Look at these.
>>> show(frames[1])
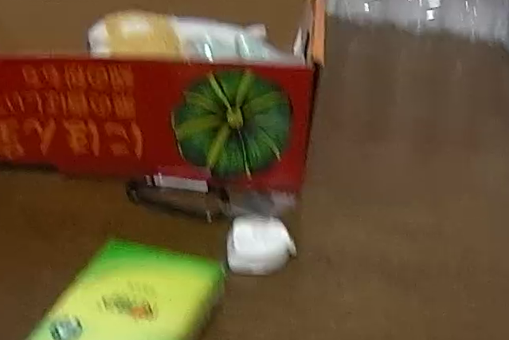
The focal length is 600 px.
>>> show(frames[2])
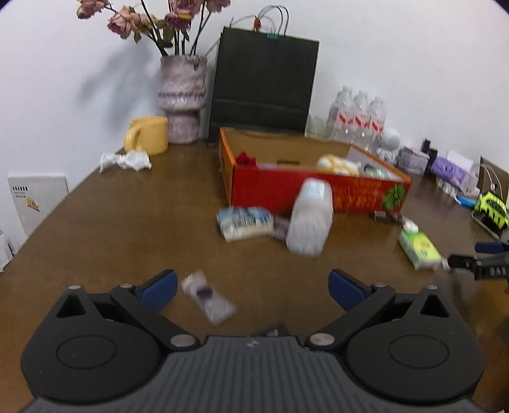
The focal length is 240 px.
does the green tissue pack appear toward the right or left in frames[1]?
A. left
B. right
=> A.
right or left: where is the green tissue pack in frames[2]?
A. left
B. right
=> B.
